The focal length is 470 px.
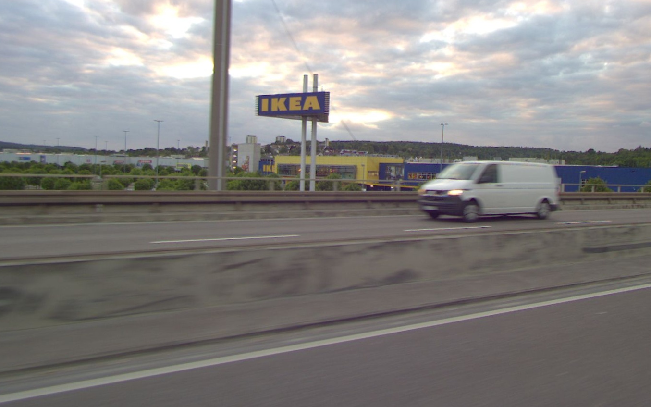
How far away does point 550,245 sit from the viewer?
24.9 ft

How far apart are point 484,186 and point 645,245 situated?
5.95 meters

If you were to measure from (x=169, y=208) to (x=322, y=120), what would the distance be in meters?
66.6

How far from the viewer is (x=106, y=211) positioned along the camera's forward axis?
13.3 metres

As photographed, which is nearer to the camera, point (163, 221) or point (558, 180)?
point (163, 221)

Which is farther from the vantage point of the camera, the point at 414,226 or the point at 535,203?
the point at 535,203

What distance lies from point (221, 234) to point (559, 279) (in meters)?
6.76

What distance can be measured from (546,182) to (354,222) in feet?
23.7

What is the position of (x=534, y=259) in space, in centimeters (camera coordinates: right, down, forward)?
(333, 85, 736)

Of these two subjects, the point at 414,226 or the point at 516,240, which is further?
the point at 414,226

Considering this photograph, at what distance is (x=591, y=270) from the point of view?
7.39m

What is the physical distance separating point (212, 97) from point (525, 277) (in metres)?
15.6

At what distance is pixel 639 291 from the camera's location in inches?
253

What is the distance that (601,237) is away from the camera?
8273mm

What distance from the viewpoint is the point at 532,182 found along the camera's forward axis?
1553cm

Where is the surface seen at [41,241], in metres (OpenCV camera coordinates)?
(-5.13, 0.66, 8.92)

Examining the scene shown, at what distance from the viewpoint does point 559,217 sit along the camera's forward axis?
16.2 m

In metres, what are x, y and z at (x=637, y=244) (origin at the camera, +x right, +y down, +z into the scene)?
(5.96, 0.76, 8.75)

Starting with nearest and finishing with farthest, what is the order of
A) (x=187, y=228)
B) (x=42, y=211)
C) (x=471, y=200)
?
(x=187, y=228) → (x=42, y=211) → (x=471, y=200)

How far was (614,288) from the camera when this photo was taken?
21.5 ft

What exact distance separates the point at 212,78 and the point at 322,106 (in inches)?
1990

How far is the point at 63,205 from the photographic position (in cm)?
1278

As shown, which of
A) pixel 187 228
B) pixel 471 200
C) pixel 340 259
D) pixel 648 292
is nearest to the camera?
pixel 340 259
